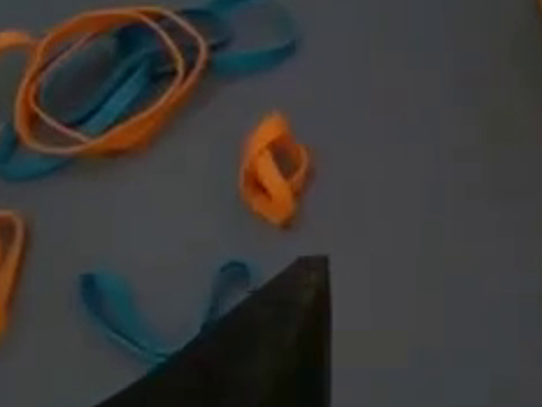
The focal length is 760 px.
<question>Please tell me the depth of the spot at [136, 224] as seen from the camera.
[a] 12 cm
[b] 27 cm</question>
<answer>[b]</answer>
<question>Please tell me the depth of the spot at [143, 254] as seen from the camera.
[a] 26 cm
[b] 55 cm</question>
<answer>[a]</answer>
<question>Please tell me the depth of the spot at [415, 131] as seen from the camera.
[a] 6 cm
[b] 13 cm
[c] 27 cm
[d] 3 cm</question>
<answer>[c]</answer>
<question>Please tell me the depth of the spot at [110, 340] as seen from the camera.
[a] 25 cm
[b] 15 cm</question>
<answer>[a]</answer>
